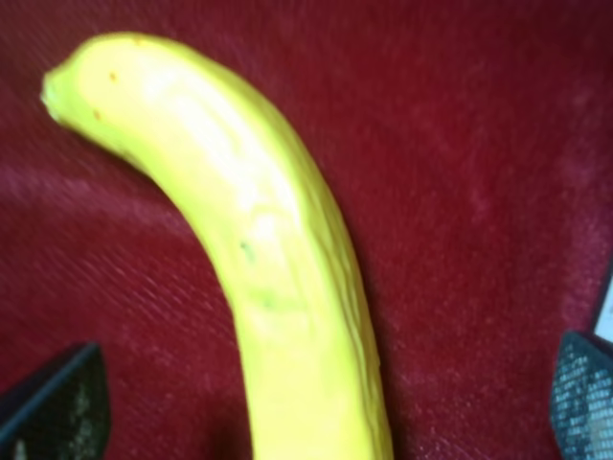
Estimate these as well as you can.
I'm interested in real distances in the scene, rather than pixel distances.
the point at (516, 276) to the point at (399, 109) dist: 5.7 centimetres
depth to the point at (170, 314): 17.1 centimetres
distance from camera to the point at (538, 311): 15.9 centimetres
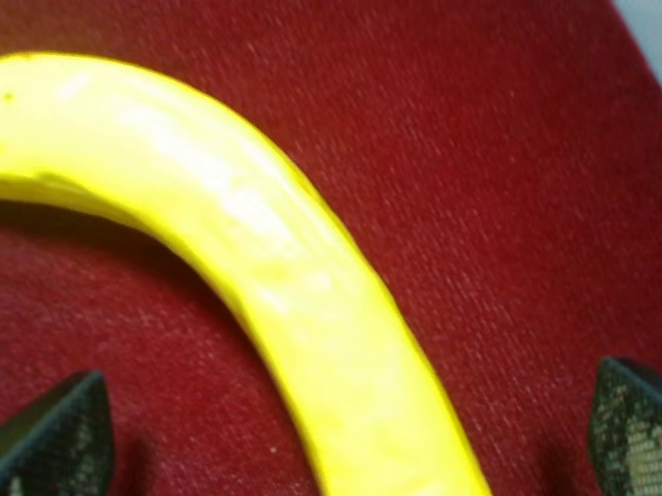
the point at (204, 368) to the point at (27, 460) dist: 6.1 centimetres
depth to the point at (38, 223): 15.2 centimetres
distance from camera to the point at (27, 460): 9.1 centimetres
